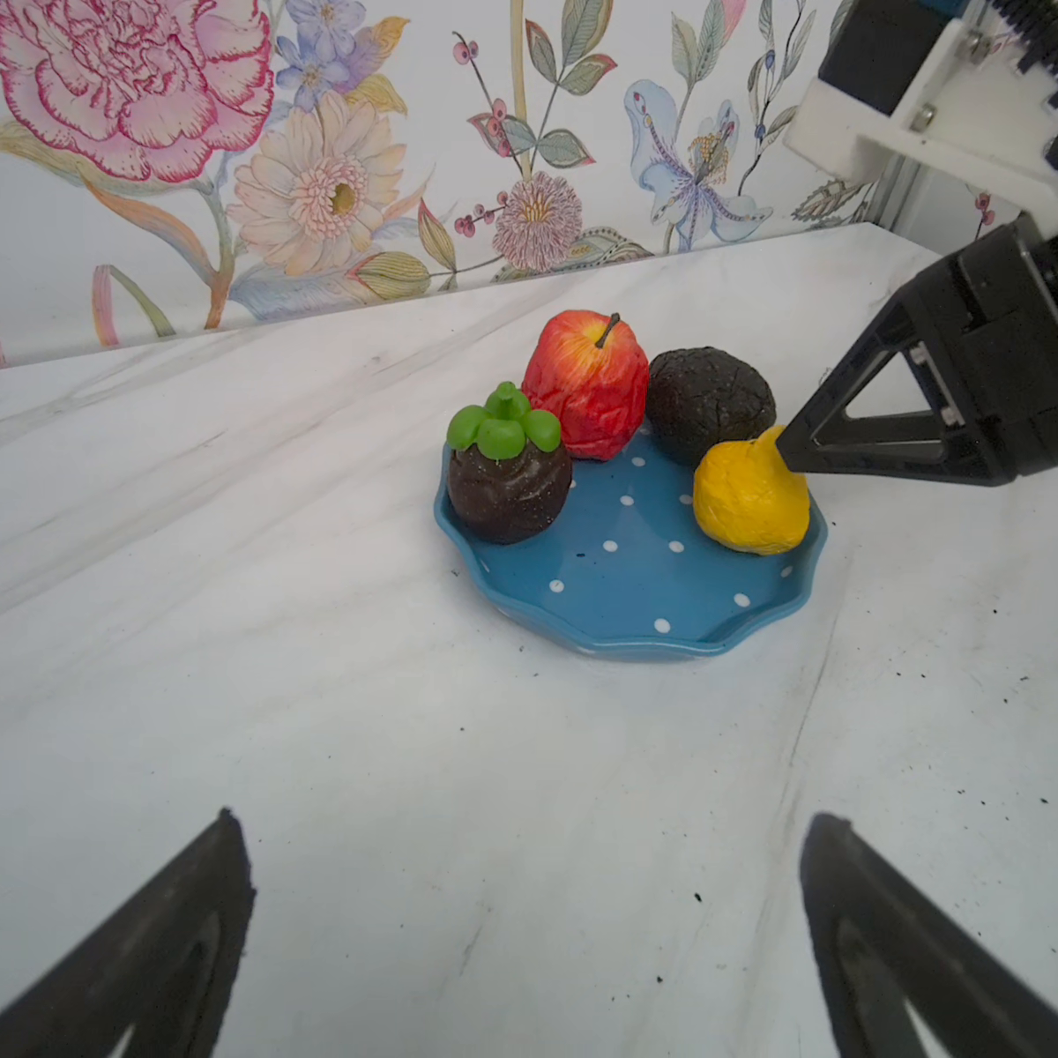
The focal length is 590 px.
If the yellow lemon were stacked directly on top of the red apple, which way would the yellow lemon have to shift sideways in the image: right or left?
left
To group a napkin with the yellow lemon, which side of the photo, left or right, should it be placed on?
right
